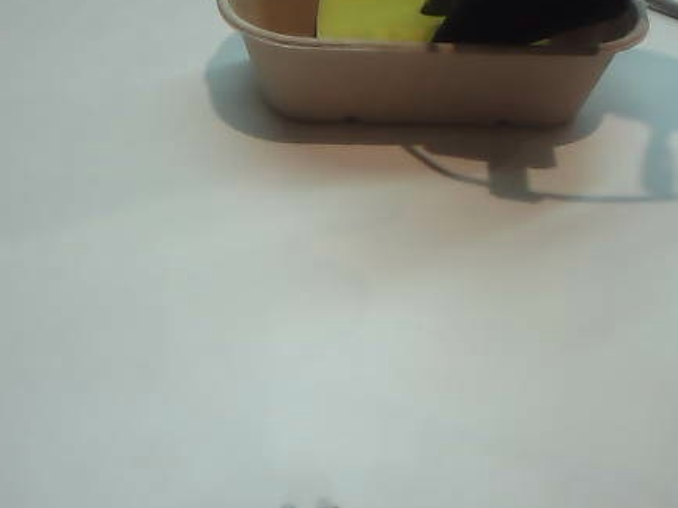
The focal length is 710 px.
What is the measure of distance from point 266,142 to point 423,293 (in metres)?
0.11

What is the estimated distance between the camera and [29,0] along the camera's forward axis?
40.0 cm

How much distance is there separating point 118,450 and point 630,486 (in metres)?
0.14

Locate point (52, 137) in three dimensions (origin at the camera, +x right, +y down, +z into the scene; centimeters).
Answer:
(-12.1, -4.9, 31.2)

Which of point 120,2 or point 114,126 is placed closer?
point 114,126

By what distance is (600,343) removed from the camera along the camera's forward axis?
9.30 inches

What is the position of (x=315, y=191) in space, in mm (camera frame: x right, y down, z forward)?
(-10, -26, 291)

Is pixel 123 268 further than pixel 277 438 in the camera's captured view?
Yes

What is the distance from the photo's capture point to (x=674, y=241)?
0.27 meters

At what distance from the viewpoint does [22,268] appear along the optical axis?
257mm

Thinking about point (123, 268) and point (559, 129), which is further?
point (559, 129)

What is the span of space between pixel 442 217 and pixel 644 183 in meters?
0.09

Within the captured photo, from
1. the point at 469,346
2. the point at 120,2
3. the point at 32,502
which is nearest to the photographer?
the point at 32,502

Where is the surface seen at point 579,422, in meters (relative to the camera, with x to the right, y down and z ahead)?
(0.073, 0.051, 0.214)

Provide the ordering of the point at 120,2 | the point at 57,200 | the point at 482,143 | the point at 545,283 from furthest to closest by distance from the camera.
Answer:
the point at 120,2
the point at 482,143
the point at 57,200
the point at 545,283

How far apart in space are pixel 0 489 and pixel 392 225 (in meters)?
0.15

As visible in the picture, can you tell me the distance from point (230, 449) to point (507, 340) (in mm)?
96

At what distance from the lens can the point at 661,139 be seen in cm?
32.3

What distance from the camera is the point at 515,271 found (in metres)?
0.26

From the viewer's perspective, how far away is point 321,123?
0.32 m

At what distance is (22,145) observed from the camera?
0.31 meters

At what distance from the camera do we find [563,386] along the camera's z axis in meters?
0.22

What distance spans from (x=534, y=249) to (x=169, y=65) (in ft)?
0.66
